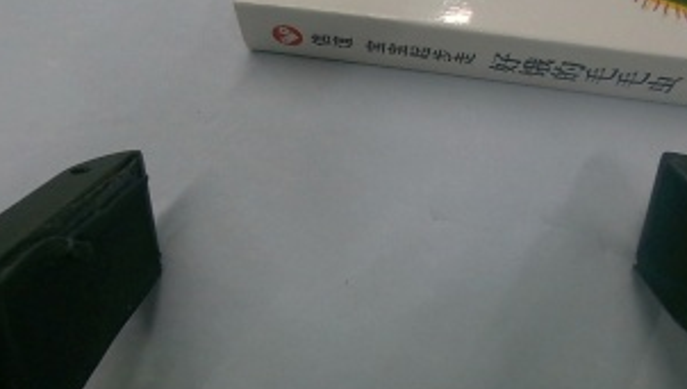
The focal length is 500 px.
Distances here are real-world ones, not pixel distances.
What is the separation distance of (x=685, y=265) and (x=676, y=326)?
0.082 ft

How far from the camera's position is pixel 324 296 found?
3.70 inches

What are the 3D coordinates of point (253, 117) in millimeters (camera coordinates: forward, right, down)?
(108, -19, -17)

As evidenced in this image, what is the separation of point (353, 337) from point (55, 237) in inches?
2.02

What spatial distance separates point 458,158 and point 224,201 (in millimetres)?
49

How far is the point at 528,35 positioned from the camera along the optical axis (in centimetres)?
9.6

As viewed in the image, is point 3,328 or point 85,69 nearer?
point 3,328

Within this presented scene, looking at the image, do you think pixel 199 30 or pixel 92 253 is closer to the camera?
pixel 92 253

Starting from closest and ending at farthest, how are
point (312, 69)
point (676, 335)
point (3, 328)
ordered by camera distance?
1. point (3, 328)
2. point (676, 335)
3. point (312, 69)

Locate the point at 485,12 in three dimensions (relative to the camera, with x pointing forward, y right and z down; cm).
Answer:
(9.8, 2.9, -3.7)

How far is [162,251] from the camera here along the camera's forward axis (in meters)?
0.10

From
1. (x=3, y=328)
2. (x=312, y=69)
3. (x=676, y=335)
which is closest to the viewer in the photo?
(x=3, y=328)

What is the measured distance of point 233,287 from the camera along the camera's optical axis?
9.5 cm

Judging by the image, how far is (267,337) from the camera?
9.2 centimetres

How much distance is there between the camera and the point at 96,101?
0.363 feet

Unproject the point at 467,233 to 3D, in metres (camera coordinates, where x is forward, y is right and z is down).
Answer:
(0.098, 0.025, 0.008)

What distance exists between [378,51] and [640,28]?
0.176ft

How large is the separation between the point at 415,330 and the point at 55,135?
0.09 meters

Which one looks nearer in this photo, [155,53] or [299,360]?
[299,360]

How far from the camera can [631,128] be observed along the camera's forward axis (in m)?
0.10

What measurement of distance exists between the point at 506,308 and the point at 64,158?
9.5 centimetres

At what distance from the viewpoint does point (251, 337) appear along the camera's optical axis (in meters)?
0.09

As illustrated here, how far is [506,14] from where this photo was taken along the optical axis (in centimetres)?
9.8
